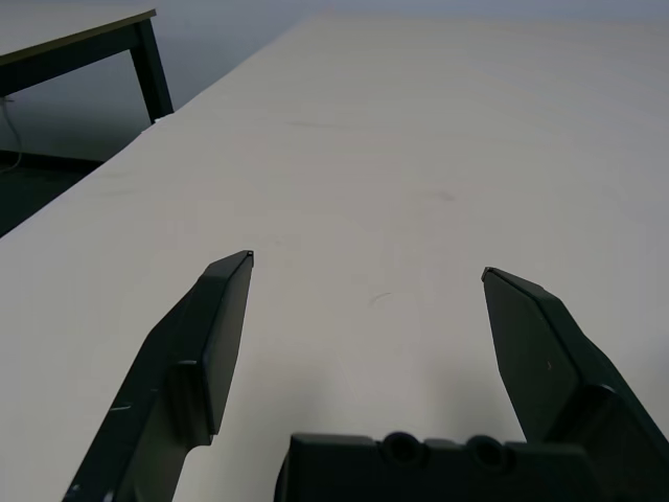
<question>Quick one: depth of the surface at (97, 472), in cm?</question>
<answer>5.8 cm</answer>
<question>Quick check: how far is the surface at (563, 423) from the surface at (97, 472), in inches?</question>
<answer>3.3 in</answer>
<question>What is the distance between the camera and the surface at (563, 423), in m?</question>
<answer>0.084 m</answer>
